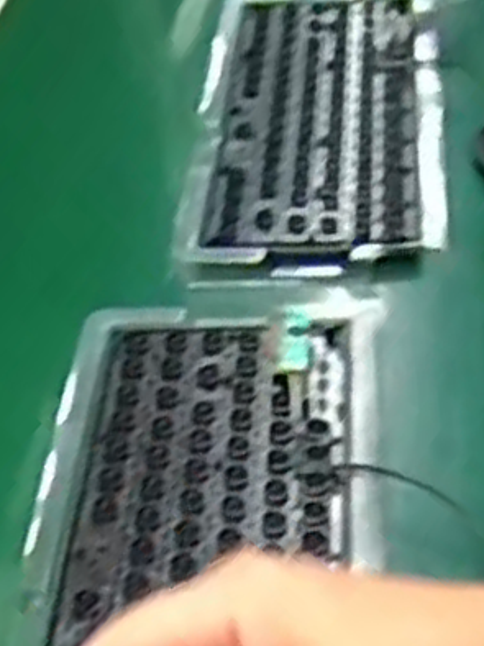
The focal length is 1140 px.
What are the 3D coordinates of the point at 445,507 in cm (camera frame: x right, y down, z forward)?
(9.0, 8.1, 49.5)

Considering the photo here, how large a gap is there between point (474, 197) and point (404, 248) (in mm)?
58

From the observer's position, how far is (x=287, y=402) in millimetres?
552

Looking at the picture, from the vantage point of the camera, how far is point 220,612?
0.29m

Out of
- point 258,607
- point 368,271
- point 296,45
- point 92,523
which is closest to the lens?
point 258,607

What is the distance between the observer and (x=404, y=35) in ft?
2.73

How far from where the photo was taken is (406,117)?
0.76m

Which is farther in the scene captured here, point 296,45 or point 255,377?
point 296,45

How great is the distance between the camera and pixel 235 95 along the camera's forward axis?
0.79m

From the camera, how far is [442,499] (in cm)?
49.6

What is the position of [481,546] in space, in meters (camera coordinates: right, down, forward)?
(0.104, 0.097, 0.485)

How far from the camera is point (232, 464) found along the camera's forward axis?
0.53 metres

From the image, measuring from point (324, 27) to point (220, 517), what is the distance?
455mm

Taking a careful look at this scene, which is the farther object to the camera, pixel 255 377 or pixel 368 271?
pixel 368 271

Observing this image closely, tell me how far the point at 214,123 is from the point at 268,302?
17.6cm

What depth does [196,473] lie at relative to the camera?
1.720 ft

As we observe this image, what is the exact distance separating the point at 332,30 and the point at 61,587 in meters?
0.50

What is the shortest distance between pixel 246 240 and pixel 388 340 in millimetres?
114

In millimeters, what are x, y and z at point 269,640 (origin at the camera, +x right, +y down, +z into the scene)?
(7, 81, 284)

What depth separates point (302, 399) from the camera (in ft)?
1.82

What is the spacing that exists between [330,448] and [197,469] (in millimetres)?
63

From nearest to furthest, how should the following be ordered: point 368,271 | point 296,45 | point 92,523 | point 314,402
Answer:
point 92,523 → point 314,402 → point 368,271 → point 296,45

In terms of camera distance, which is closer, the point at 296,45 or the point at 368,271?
the point at 368,271
